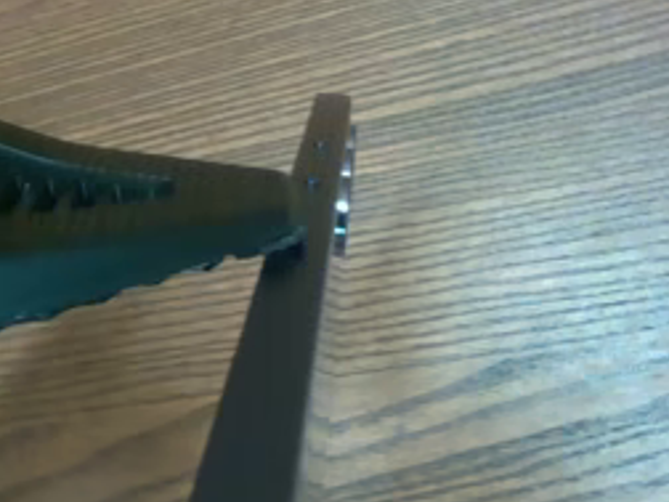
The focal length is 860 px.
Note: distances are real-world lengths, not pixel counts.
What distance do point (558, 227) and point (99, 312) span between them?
170mm

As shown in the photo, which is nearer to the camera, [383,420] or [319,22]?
[383,420]

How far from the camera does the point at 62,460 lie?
0.311m

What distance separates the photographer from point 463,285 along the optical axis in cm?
29.5

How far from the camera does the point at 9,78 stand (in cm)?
35.9

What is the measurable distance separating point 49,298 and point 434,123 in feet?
0.766

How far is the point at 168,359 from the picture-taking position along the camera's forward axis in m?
0.312

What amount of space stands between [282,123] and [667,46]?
136mm

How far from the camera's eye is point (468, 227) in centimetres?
30.0

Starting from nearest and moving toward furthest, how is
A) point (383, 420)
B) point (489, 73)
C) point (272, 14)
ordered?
point (383, 420)
point (489, 73)
point (272, 14)

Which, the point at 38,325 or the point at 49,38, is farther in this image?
the point at 49,38

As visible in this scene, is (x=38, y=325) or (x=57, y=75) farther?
(x=57, y=75)

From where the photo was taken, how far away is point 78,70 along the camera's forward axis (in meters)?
0.352

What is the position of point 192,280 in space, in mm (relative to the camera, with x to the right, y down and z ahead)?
(-53, 11, 318)

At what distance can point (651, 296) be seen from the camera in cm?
28.1

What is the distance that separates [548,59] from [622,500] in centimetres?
15.1

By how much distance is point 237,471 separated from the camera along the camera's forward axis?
0.232 feet

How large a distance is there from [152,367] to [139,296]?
28 mm

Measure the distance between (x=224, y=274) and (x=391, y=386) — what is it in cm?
7.4

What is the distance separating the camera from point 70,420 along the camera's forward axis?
0.315 metres

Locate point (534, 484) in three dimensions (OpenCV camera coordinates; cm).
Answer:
(6.4, 7.5, 27.3)

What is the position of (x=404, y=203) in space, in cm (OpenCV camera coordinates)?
(2.4, -1.6, 30.7)

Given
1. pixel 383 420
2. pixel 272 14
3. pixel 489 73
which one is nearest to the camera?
pixel 383 420
